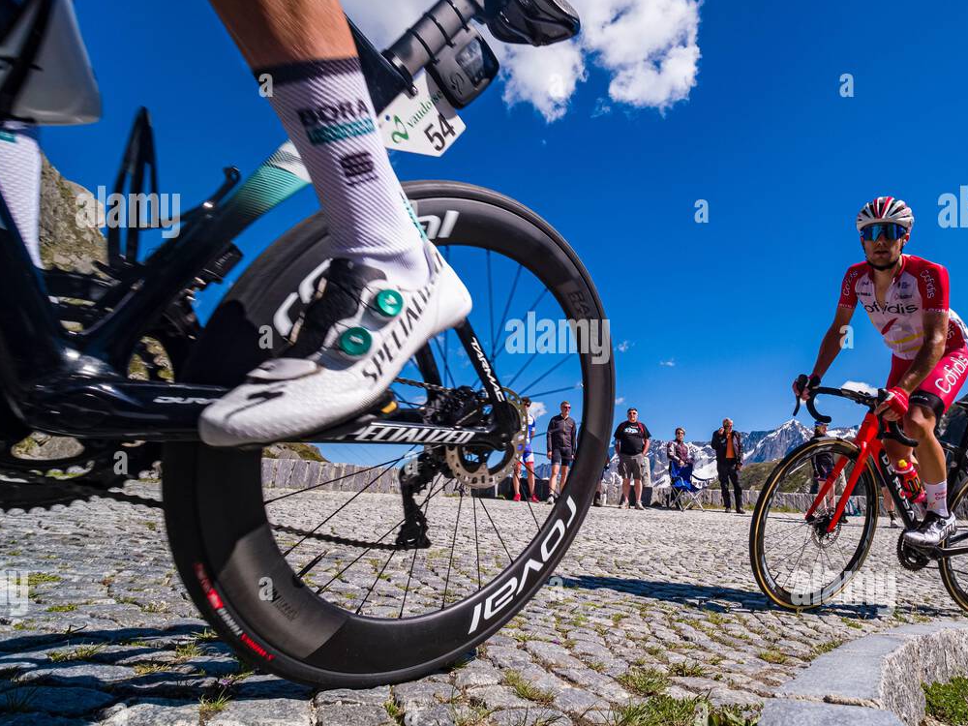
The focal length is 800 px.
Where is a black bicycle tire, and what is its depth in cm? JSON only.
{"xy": [235, 525], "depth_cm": 105.4}
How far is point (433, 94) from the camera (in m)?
1.301
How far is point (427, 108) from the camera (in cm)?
129.4
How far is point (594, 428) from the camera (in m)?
1.562
